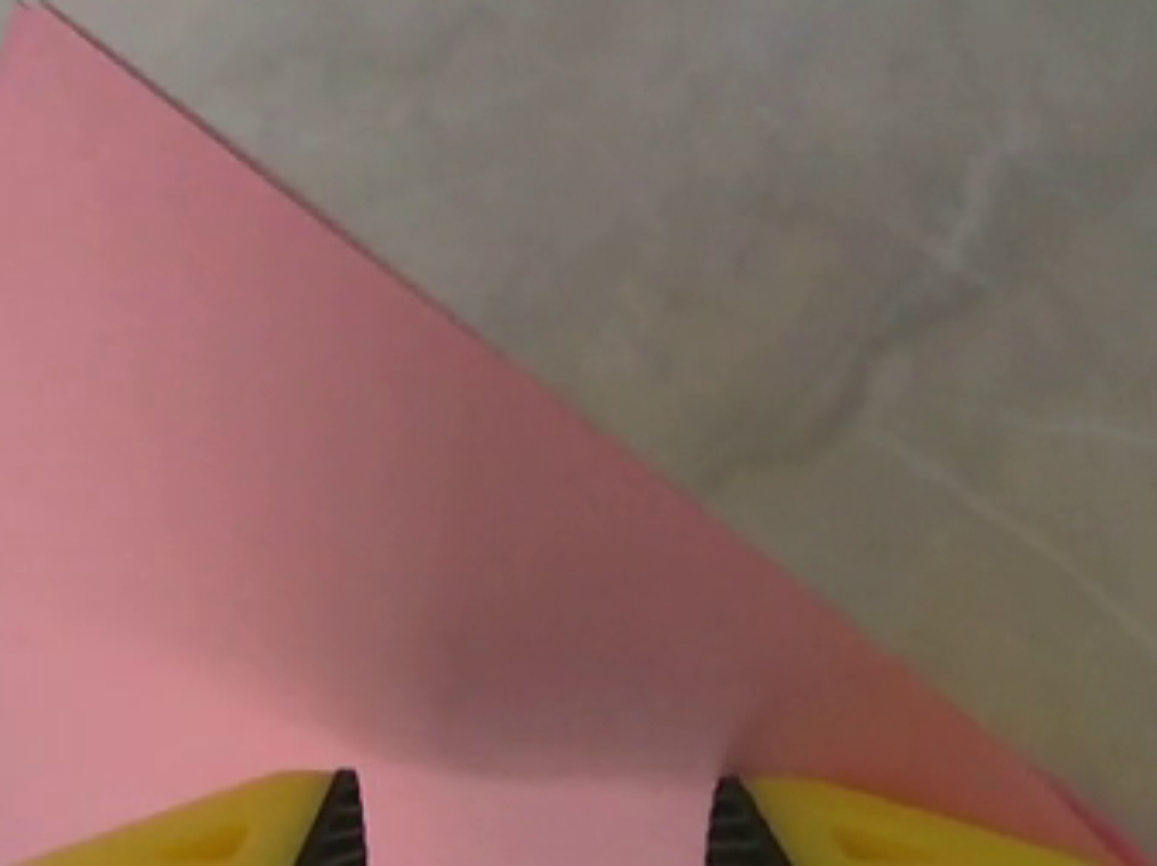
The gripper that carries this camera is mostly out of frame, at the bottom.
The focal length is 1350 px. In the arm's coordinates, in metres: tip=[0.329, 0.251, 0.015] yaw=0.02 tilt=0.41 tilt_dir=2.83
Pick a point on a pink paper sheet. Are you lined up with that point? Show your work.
Pink paper sheet: pixel (207, 515)
Spot straight below the gripper: (566, 799)
Error right in the picture ~ -0.029 m
Error up in the picture ~ 0.018 m
Picture right, in the arm's axes = (cos(yaw), sin(yaw)) = (cos(0.02), sin(0.02)) = (1.000, 0.020)
Picture up, in the arm's axes = (-sin(yaw), cos(yaw)) = (-0.020, 1.000)
Move = error right * picture right + error up * picture up = -0.029 * (1.000, 0.020) + 0.018 * (-0.020, 1.000) = (-0.029, 0.017) m
Goal = tip + move = (0.329, 0.251) + (-0.029, 0.017) = (0.300, 0.268) m
Length of the move = sqrt((-0.029)**2 + 0.017**2) = 0.034 m
Lined up (within 0.02 m)? 0.034 >= 0.02, so no
